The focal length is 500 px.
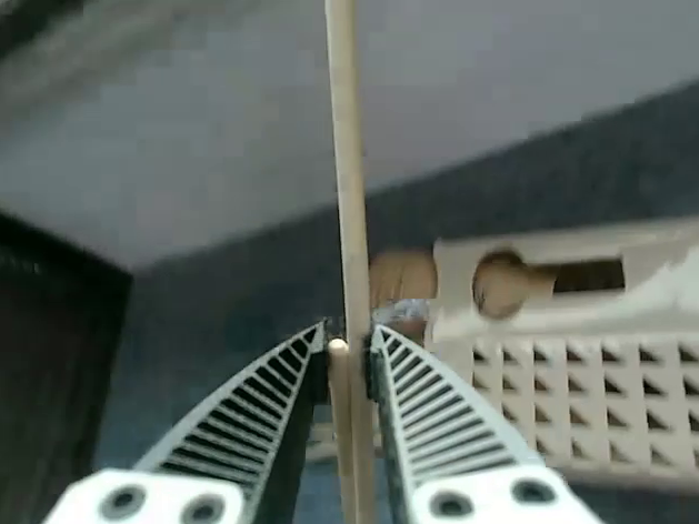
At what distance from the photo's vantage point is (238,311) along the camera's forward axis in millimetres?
456

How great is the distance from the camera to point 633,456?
0.872ft

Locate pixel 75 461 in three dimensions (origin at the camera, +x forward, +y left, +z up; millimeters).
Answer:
(471, 256, -186)

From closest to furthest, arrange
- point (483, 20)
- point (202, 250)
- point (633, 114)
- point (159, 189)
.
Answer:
point (483, 20) → point (633, 114) → point (159, 189) → point (202, 250)

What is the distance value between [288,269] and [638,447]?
0.29m

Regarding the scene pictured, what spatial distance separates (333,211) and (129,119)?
0.593 feet

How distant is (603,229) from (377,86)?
0.18 m

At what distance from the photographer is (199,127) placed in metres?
0.38

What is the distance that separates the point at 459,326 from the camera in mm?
342

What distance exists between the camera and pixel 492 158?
408 millimetres

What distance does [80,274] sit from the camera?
0.51 metres

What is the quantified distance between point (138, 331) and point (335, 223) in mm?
232

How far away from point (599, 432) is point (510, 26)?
9.88 inches

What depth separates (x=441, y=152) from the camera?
1.380ft

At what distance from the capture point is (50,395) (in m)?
0.48

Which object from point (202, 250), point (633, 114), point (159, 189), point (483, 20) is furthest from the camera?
point (202, 250)

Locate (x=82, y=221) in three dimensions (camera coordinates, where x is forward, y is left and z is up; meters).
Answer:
(0.483, 0.255, 0.039)

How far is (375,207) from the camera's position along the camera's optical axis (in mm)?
439

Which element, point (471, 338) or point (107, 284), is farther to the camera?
point (107, 284)

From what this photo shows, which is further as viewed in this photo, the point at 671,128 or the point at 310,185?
the point at 310,185

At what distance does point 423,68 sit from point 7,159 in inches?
13.01

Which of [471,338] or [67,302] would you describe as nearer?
[471,338]

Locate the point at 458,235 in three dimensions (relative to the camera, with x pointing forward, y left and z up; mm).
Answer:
(387, -84, 20)
